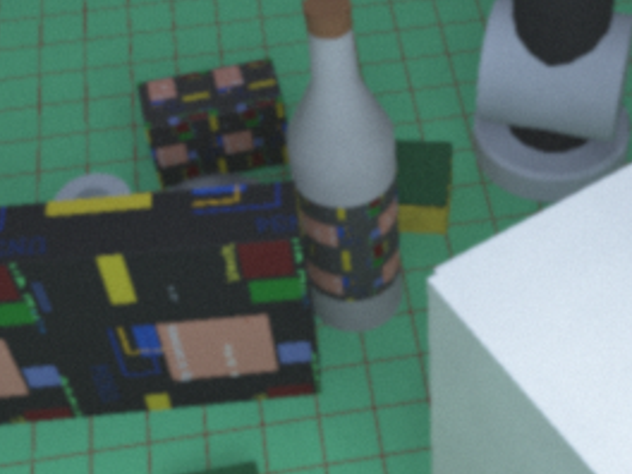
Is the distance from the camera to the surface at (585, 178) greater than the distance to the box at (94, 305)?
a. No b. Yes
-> b
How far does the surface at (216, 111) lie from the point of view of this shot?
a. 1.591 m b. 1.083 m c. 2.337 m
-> b
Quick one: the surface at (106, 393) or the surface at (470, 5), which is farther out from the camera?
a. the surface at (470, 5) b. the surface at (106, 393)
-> a
